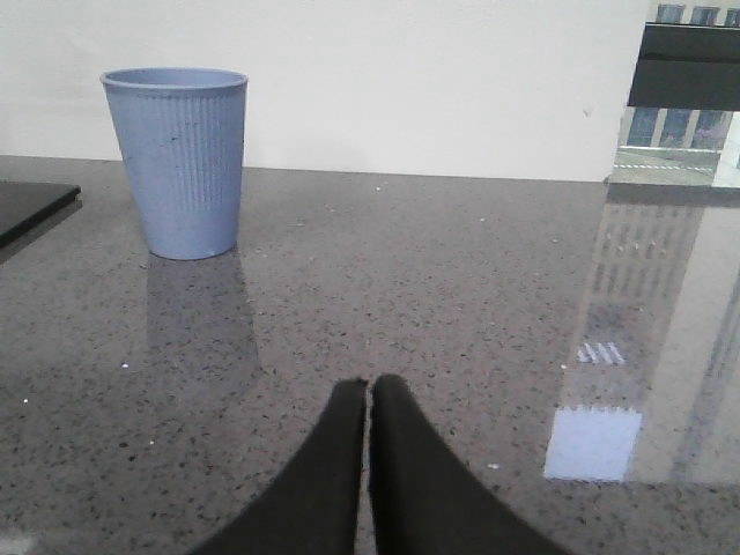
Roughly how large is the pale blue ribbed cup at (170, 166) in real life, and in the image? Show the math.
Actual size ≈ 12.3 cm
Endpoints: (168, 256), (174, 68)
Size in the image = sqrt((174 - 168)^2 + (256 - 68)^2) = 188 px
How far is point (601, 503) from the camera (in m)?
0.200
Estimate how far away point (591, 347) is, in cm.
29.1
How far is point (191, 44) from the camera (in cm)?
52.0
